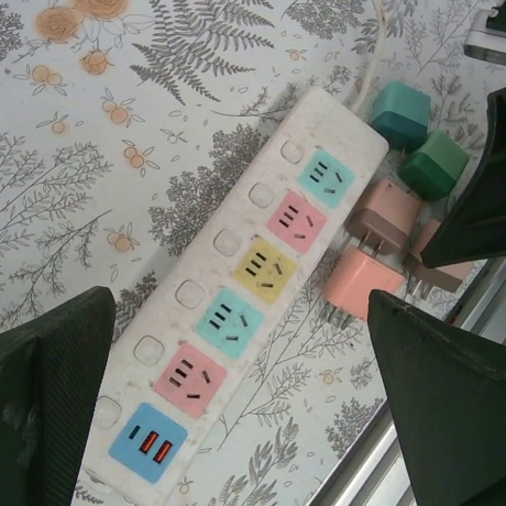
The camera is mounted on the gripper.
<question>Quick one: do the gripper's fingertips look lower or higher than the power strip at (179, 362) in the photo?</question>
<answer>higher</answer>
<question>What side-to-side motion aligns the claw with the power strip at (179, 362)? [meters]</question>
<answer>left by 0.036 m</answer>
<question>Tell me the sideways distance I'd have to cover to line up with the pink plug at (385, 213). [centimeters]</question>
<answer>right by 10.9 cm</answer>
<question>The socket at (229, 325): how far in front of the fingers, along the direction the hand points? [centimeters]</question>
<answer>5.5 cm</answer>
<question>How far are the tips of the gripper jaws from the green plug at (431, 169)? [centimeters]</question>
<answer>25.9 cm</answer>
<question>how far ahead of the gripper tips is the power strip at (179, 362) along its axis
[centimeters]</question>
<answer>3.1 cm</answer>
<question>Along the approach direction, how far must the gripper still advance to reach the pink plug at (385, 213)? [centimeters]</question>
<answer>14.4 cm</answer>
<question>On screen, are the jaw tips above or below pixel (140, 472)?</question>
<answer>above</answer>
